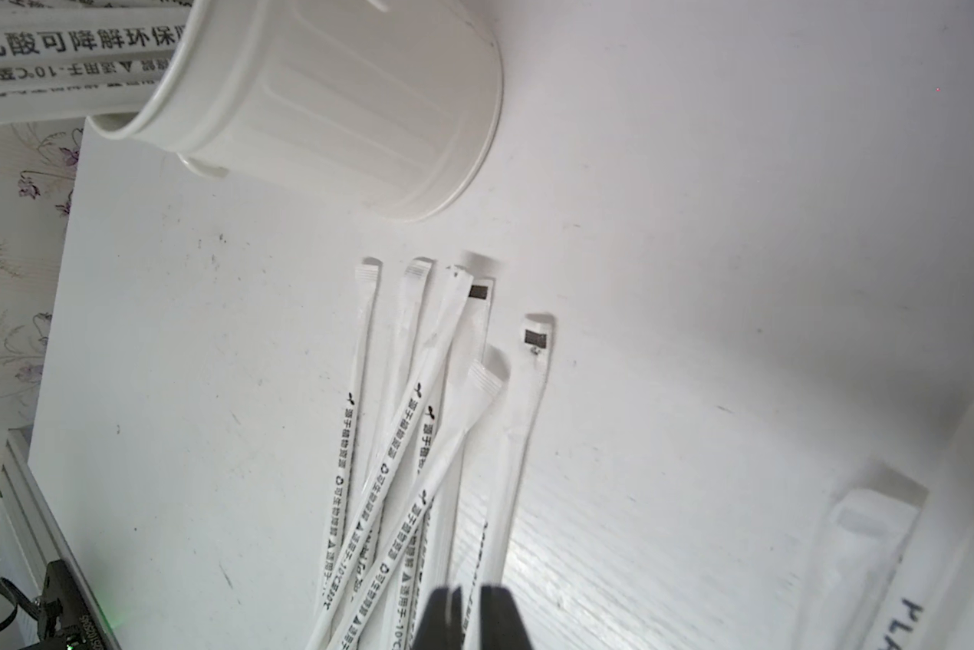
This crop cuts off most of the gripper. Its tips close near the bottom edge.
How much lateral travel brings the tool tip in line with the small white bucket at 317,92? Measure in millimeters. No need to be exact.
left 42

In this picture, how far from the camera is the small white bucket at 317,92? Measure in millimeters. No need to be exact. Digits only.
149

